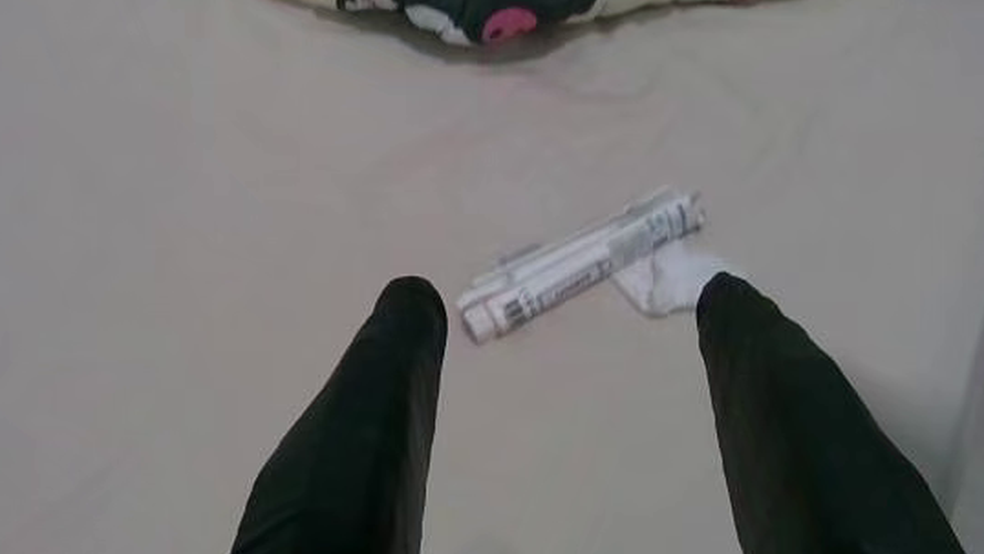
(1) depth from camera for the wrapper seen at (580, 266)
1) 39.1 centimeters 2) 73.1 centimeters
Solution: 1)
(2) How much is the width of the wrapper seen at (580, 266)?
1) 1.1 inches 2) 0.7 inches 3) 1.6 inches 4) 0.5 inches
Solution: 1)
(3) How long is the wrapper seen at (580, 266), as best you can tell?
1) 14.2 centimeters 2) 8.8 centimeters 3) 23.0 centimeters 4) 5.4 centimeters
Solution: 1)
